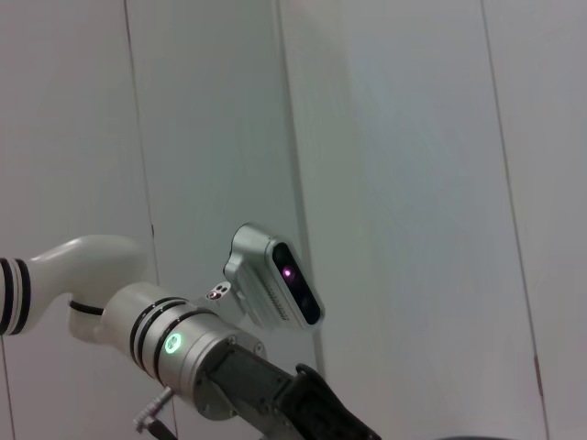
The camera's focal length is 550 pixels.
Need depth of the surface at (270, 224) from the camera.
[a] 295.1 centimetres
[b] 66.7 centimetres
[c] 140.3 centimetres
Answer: [c] 140.3 centimetres
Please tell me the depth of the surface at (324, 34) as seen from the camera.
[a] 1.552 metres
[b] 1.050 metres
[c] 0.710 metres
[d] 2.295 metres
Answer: [b] 1.050 metres
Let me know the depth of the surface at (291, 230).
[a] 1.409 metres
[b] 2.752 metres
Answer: [a] 1.409 metres
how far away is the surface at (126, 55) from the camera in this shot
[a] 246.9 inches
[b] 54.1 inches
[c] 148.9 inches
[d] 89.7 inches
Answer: [b] 54.1 inches
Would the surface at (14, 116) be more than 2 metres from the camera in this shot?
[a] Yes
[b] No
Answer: [b] No
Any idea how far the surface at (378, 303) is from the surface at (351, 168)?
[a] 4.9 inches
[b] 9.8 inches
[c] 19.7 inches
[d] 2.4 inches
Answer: [b] 9.8 inches
